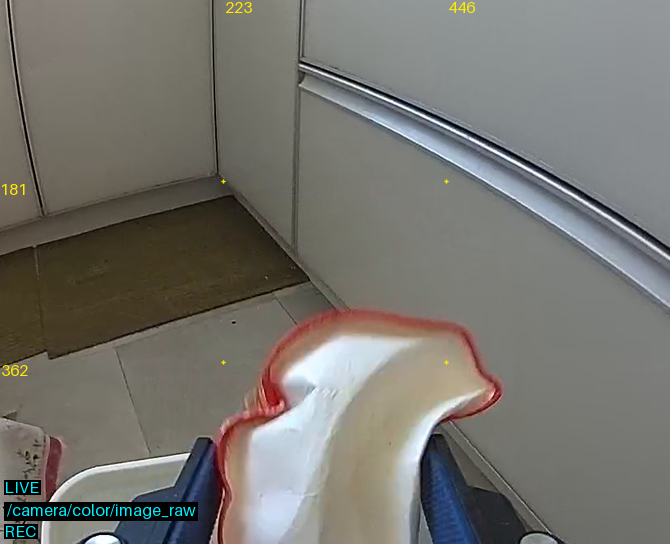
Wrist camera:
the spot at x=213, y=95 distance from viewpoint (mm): 1016
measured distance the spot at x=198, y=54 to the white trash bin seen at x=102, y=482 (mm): 895
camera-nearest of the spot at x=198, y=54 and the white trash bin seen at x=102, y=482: white trash bin seen at x=102, y=482
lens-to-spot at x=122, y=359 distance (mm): 742
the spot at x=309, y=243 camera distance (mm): 799
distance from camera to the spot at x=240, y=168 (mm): 997
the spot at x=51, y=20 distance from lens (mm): 751
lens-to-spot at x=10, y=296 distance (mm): 851
